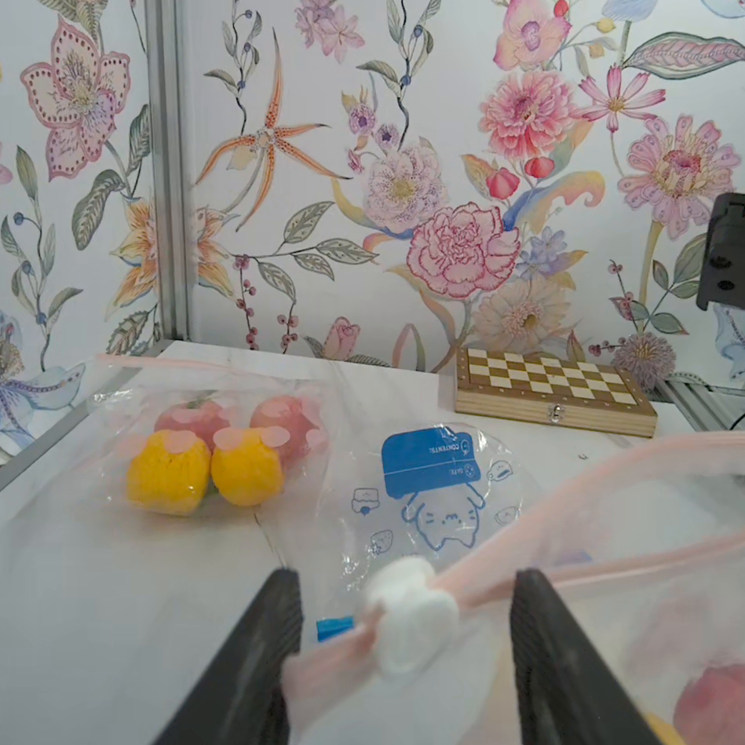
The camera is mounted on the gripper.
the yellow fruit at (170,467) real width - 0.063m
